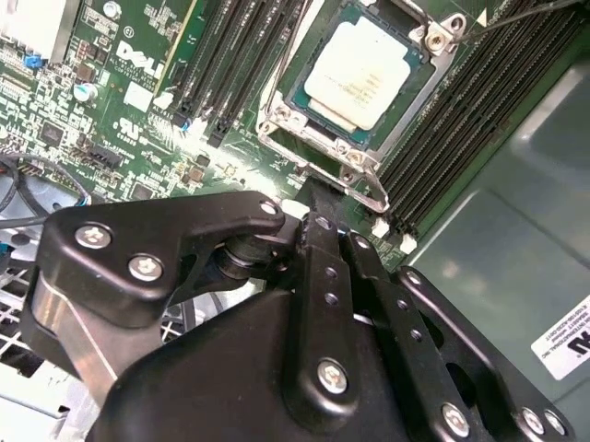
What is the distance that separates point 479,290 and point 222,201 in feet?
0.431

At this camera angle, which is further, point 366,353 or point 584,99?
point 584,99

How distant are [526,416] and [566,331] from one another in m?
0.060

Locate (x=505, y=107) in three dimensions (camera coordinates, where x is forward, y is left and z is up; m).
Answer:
(0.196, -0.115, 0.060)

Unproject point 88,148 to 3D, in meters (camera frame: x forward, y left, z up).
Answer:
(0.212, 0.120, 0.041)

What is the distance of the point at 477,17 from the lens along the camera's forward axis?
17.9 centimetres

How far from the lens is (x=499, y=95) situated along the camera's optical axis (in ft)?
0.632

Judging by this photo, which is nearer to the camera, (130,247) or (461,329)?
(130,247)

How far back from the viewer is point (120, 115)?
0.668 ft

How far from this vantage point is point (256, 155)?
0.695 feet

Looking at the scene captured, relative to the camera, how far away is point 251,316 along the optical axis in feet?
0.256

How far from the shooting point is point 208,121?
190mm

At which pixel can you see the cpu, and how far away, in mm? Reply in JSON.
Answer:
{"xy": [364, 72], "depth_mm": 183}

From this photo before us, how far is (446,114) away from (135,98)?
17.1 centimetres

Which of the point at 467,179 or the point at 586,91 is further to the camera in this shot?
the point at 467,179

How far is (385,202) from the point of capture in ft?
0.699

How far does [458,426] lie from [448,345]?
0.042 meters

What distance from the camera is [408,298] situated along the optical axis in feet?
0.342
